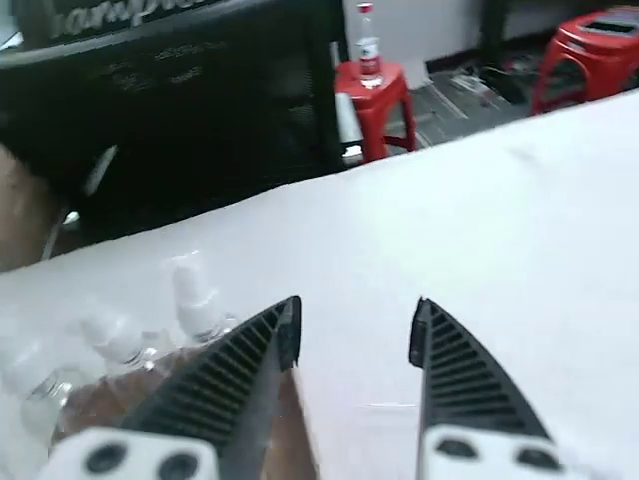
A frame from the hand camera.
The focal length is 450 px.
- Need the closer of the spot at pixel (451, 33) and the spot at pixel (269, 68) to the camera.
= spot at pixel (269, 68)
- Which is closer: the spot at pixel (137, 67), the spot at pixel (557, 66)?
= spot at pixel (137, 67)
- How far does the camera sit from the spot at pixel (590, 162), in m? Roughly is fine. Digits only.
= 0.44
